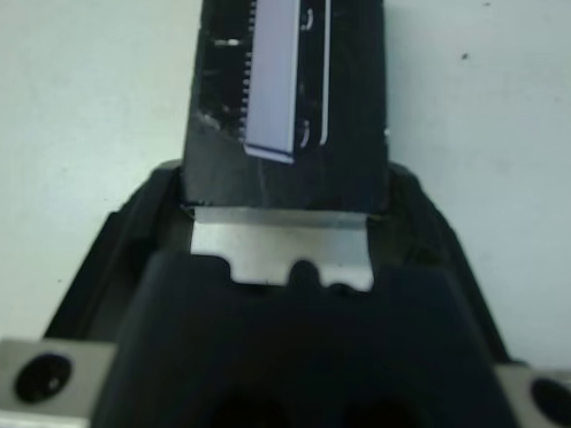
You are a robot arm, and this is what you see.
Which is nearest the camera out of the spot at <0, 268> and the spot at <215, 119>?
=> I'd say the spot at <215, 119>.
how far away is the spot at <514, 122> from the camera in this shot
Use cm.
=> Its depth is about 15.3 cm.
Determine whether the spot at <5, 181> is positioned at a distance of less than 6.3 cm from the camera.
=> no
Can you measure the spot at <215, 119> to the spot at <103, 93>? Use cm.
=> Best guess: 9.1 cm.
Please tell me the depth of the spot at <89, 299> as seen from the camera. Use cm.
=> Its depth is about 6.3 cm.
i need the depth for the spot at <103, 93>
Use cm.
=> The spot at <103, 93> sits about 15.0 cm away.
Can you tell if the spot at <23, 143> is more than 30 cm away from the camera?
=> no
